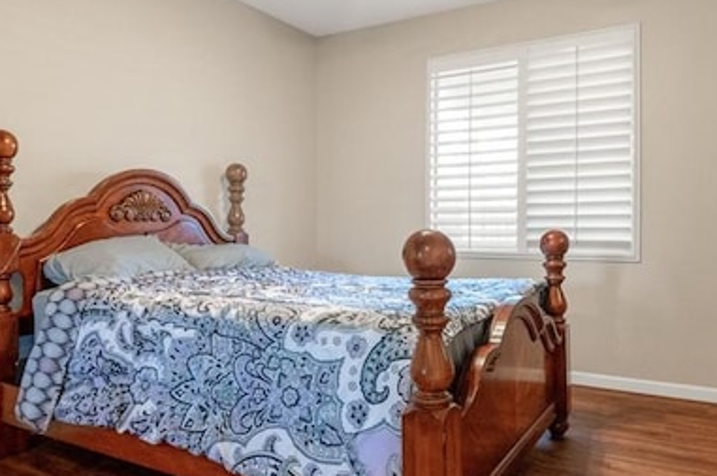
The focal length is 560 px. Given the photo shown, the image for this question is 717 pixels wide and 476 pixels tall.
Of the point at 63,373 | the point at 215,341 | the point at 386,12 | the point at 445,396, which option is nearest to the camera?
the point at 445,396

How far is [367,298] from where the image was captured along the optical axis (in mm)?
2479

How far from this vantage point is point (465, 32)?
13.5 ft

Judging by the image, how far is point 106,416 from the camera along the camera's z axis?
7.74 feet

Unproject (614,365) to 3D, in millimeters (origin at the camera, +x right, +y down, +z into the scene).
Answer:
(1690, 841, 3597)

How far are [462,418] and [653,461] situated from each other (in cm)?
142

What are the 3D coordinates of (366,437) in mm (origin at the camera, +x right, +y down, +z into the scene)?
(28, 602, 1709)

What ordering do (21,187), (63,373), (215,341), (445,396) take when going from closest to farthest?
(445,396), (215,341), (63,373), (21,187)

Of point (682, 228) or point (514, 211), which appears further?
point (514, 211)

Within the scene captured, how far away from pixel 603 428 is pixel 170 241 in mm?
2745

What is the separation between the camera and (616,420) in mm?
3053

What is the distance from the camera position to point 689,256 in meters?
3.33

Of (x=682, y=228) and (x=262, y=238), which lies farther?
(x=262, y=238)

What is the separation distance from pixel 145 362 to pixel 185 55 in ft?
7.64

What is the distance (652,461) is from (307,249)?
308 centimetres

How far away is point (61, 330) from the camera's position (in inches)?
100

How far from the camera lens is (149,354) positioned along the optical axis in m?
2.26

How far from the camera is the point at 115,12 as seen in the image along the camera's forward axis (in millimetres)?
3405

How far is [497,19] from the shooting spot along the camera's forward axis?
3.98 metres

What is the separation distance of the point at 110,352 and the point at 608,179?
3.04 meters

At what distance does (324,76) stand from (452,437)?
3866 mm

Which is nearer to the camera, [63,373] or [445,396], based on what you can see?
[445,396]

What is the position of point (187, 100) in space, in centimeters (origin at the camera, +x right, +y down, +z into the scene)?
(-114, -93, 384)
